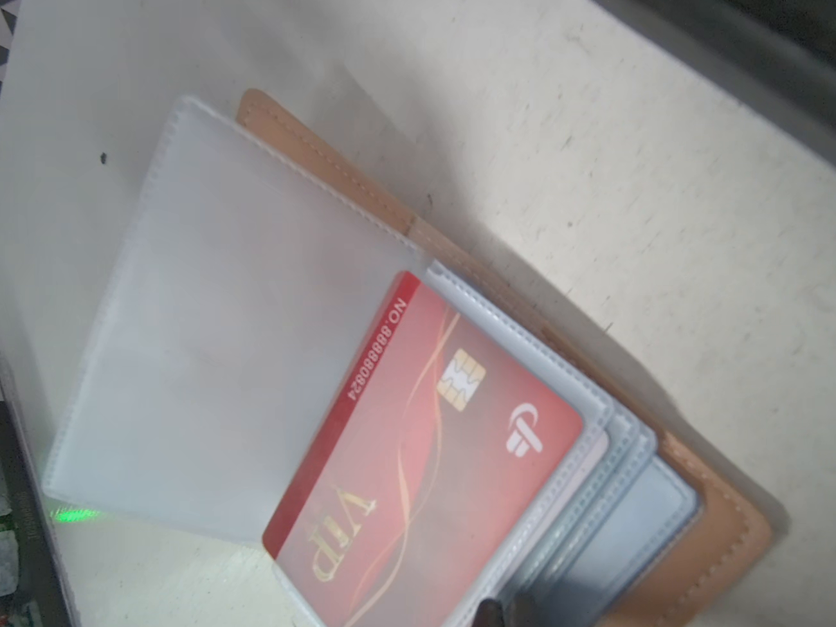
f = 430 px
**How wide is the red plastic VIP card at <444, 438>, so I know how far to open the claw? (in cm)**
5.4 cm.

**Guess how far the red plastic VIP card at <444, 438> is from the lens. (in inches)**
3.8 in.

